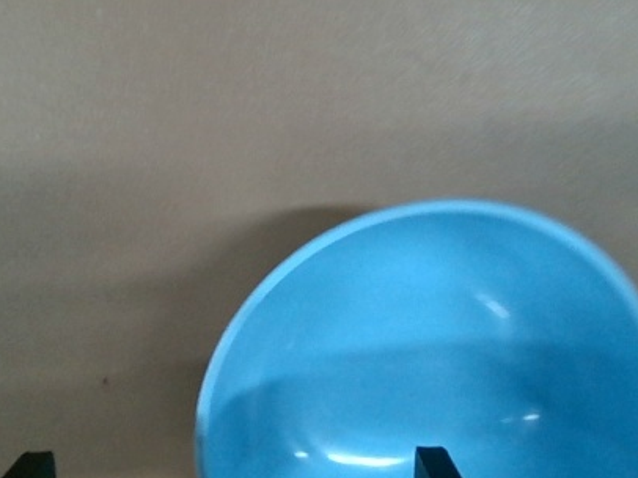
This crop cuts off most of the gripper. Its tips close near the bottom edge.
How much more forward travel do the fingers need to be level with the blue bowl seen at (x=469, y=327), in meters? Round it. 0.05 meters
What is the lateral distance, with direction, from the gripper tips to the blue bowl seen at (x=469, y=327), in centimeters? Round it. 8 centimeters right
